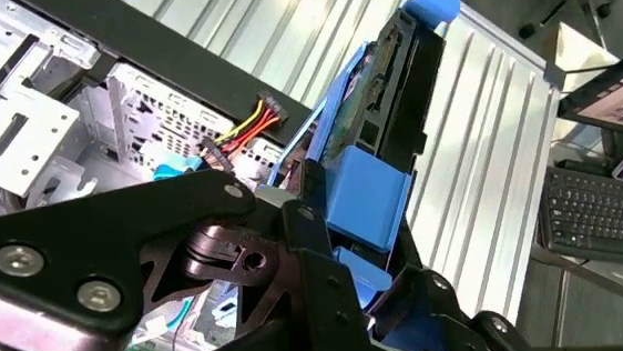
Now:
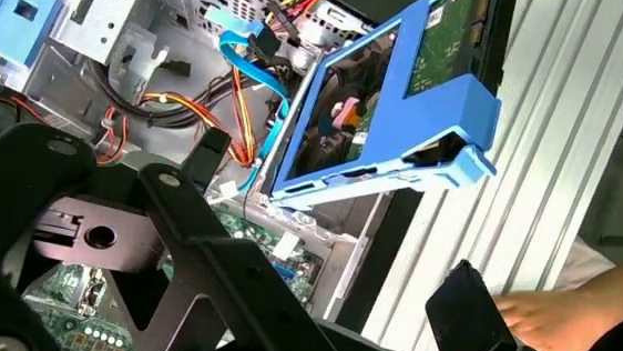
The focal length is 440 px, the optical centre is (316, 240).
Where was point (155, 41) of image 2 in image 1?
[83, 173]
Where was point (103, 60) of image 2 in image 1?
[22, 192]
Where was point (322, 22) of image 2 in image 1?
[257, 158]
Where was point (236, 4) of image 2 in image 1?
[171, 141]
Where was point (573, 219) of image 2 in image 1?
hidden
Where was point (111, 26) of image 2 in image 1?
[35, 158]
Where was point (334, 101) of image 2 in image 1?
hidden
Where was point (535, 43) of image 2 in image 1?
[447, 178]
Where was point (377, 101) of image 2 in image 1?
hidden
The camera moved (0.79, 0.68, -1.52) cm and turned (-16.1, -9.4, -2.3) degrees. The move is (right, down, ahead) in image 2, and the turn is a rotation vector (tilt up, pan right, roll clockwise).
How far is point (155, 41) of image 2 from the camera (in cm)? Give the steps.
Same point in image 1: (83, 173)
Lens distortion: small
With the camera's turn undone = (83, 173) rotated by (16.1, 9.4, 2.3) degrees = (159, 39)
Shift in x = 159 − 155 = 4 px, too small to triangulate
Depth ≈ 36.5 cm
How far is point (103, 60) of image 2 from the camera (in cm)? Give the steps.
Same point in image 1: (22, 192)
Lens distortion: small
With the camera's turn undone = (22, 192) rotated by (16.1, 9.4, 2.3) degrees = (105, 59)
Shift in x = 105 − 103 = 2 px, too small to triangulate
Depth ≈ 26.4 cm
